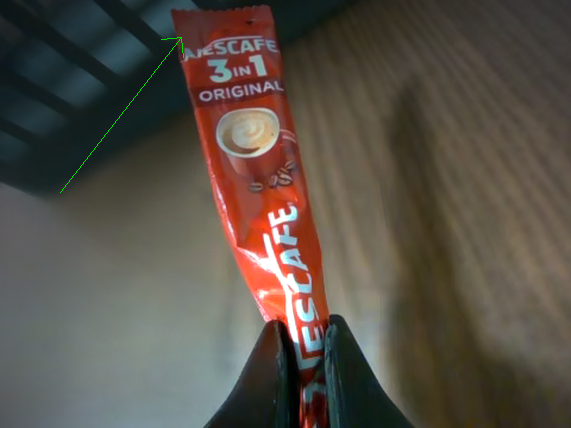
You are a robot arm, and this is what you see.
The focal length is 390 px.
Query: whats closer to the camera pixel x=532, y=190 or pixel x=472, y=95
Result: pixel x=532, y=190
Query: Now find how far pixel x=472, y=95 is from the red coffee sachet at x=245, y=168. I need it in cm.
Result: 10.0 centimeters
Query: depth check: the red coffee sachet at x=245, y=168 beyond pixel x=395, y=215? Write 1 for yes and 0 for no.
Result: 0
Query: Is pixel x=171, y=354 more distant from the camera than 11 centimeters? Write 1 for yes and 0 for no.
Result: 1
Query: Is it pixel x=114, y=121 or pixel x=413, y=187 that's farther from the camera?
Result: pixel x=114, y=121
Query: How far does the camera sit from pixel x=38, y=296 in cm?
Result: 25.3 centimeters
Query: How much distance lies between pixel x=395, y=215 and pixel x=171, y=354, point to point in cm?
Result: 11.2 centimeters
